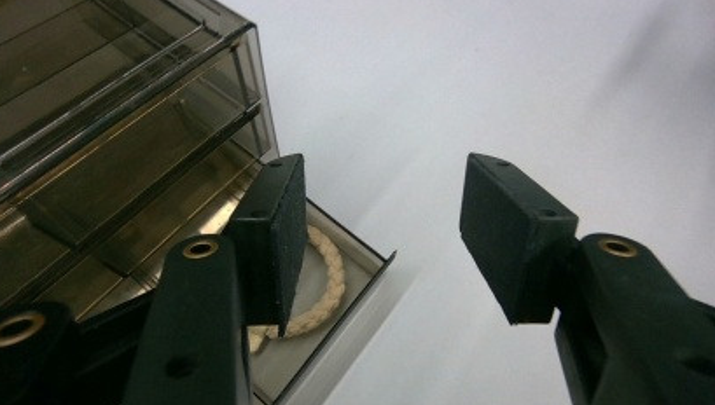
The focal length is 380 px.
Would you say point x=471, y=329 is behind point x=441, y=63, depth-wise, from the camera's view? True or false?
=> False
Would you say point x=319, y=114 is behind point x=158, y=240, depth-wise, from the camera's view? True or false?
=> True
Depth of point x=411, y=70 from the viewer? Give it in cm. Leave out the unit.
=> 25.9
